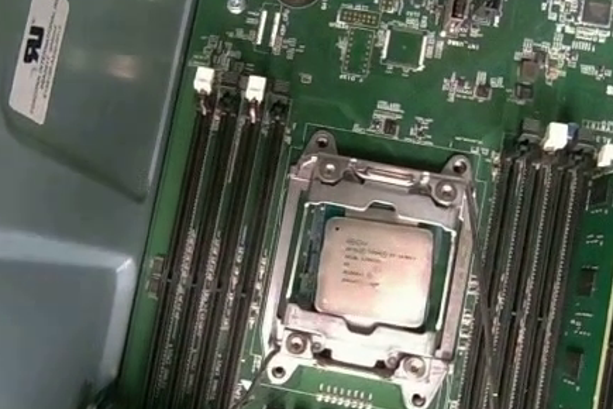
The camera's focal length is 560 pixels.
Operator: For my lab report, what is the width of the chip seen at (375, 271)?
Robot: 4.3 cm
